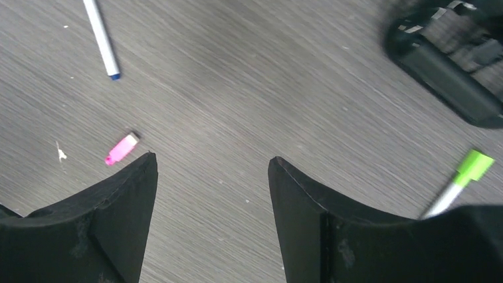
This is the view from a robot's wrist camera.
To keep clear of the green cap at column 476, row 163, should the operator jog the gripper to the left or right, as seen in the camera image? left
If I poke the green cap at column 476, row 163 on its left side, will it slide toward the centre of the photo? no
